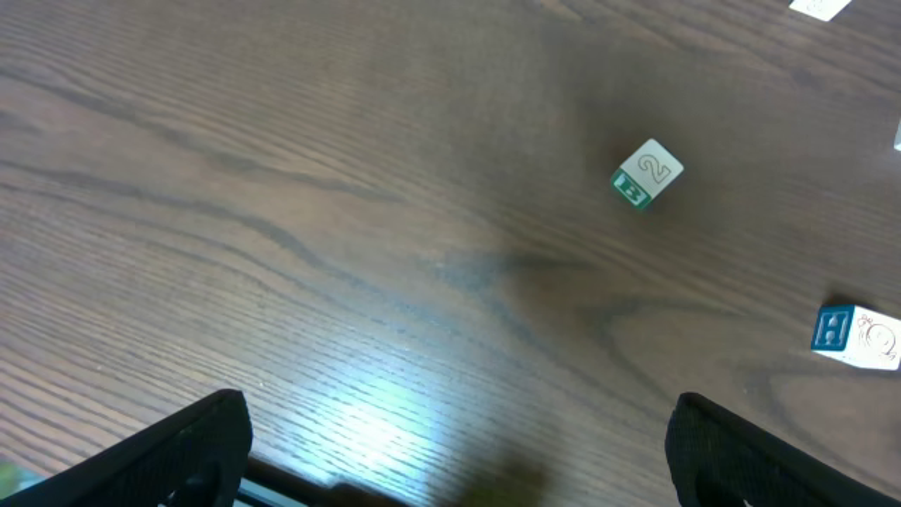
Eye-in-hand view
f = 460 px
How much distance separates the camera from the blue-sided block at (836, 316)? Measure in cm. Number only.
29

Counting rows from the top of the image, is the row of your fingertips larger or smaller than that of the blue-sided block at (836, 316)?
larger

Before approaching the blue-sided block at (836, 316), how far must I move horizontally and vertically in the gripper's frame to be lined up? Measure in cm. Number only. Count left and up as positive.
[-24, -9]

